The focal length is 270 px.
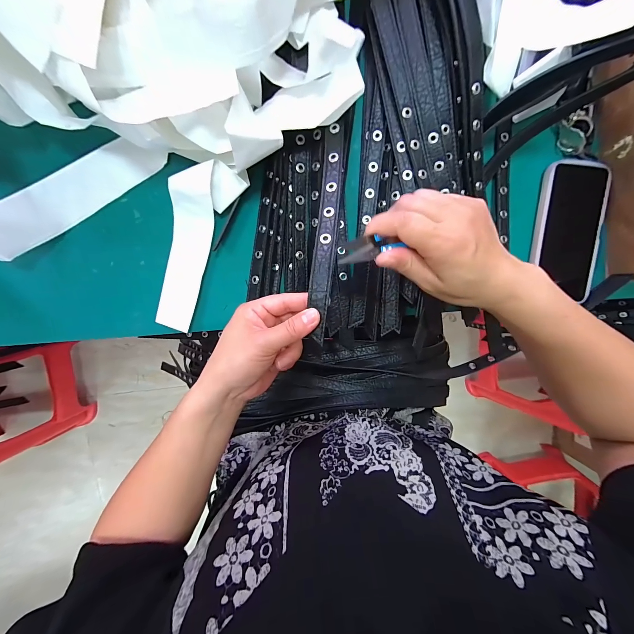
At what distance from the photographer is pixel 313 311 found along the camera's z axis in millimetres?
236

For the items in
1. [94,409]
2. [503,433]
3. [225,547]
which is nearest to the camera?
[225,547]

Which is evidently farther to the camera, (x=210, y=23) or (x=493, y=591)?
(x=210, y=23)

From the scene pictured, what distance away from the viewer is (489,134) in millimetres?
333

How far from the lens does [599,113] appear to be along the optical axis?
1.116 ft

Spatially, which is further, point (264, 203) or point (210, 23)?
point (264, 203)

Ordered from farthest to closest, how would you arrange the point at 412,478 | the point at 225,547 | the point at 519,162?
the point at 519,162 > the point at 412,478 > the point at 225,547

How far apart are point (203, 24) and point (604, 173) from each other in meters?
0.45

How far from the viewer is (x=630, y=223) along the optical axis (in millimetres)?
327

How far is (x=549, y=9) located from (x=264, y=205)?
34.9cm

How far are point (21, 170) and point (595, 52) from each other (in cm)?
56.5

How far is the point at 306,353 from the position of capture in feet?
1.37

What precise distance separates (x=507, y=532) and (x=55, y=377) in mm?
1205

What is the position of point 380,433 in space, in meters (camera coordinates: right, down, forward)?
(0.063, 0.116, 0.274)

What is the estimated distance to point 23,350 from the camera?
0.74m

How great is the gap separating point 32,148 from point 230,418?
0.34 m

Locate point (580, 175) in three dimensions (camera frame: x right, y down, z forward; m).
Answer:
(0.323, -0.174, 0.337)

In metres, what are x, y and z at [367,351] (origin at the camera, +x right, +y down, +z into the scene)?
(0.080, 0.055, 0.434)

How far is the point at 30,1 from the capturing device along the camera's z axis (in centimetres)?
19.3

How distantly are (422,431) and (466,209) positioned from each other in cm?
23.2

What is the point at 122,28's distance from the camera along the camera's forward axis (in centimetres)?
21.5

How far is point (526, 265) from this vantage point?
0.23m

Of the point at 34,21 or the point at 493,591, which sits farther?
the point at 34,21
